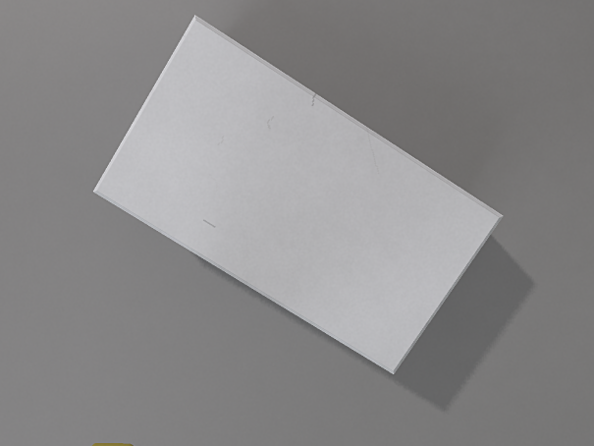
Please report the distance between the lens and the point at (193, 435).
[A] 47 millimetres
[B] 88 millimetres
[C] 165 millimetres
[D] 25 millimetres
[C] 165 millimetres
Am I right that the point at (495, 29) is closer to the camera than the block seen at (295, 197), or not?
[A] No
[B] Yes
[A] No
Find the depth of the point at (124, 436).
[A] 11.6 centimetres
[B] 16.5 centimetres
[B] 16.5 centimetres
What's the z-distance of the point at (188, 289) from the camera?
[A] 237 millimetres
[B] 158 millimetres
[B] 158 millimetres
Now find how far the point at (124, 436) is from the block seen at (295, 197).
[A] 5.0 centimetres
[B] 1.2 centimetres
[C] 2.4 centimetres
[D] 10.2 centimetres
[D] 10.2 centimetres
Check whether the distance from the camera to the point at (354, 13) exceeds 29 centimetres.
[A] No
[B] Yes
[A] No
